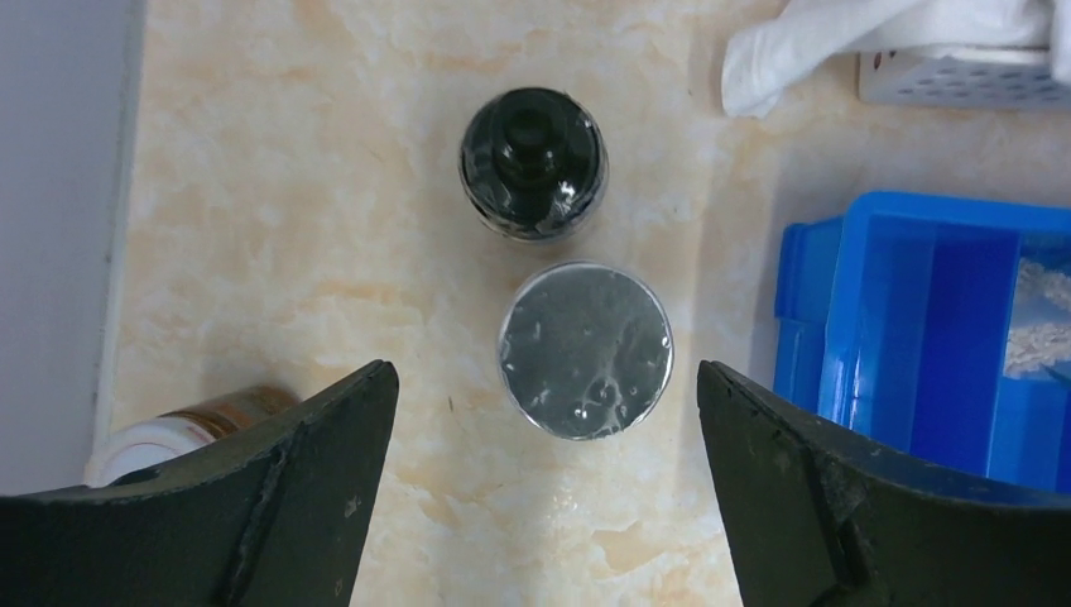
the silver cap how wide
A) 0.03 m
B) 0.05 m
B
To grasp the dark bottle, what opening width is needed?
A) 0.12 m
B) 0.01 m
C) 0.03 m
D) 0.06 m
D
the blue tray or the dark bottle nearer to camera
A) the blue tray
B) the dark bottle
B
